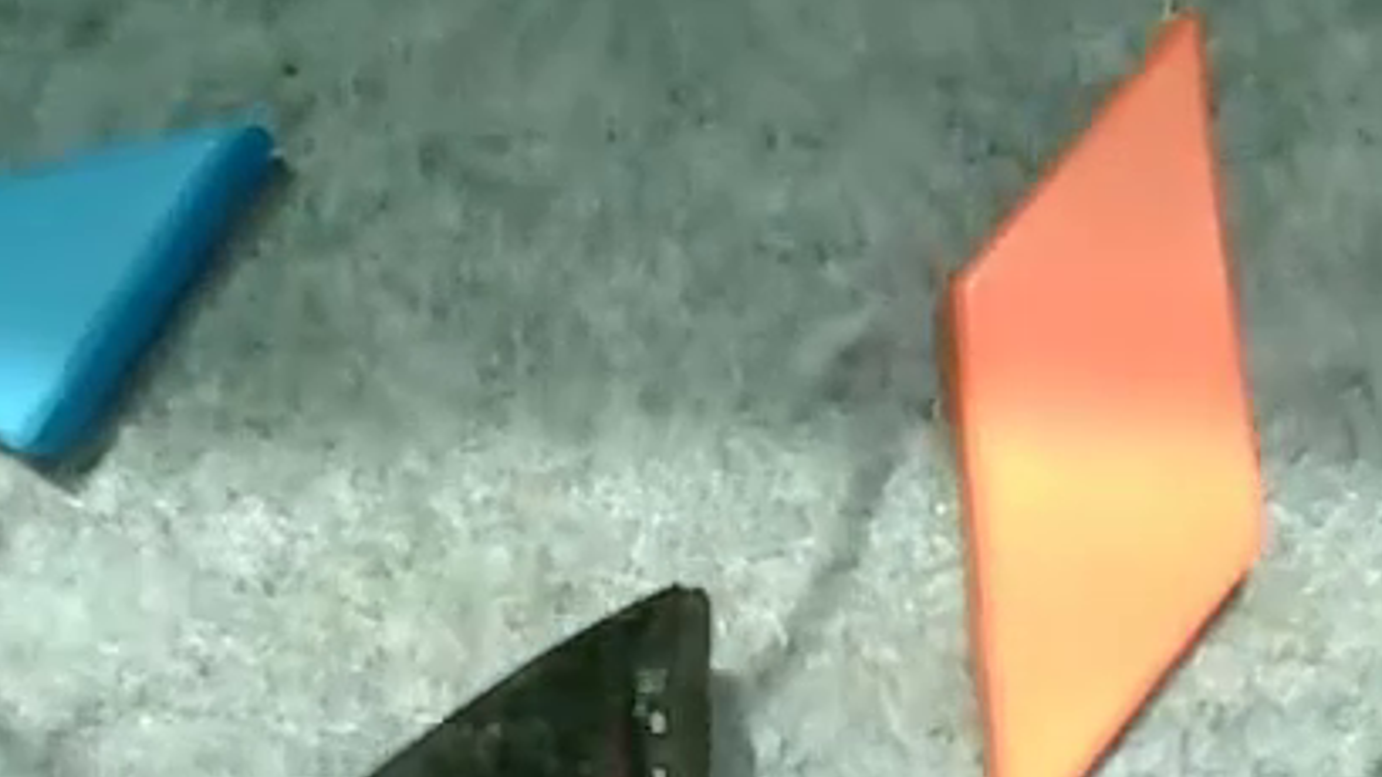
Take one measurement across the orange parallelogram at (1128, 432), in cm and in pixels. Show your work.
Actual size ~ 2.6 cm
Edge pixels: (959, 449), (1252, 420)
Size in the image = sqrt((1252 - 959)**2 + (449 - 420)**2) = 294 px
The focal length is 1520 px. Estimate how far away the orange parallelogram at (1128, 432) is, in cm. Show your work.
Depth = focal length * actual size / size in the image = 1520 * 2.6 / 294 = 13.4 cm
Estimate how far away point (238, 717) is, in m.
0.136
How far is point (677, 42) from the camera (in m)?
0.149
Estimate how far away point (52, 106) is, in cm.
14.5
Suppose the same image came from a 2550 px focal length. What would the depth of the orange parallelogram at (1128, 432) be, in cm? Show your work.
Depth = focal length * actual size / size in the image = 2550 * 2.6 / 294 = 22.6 cm
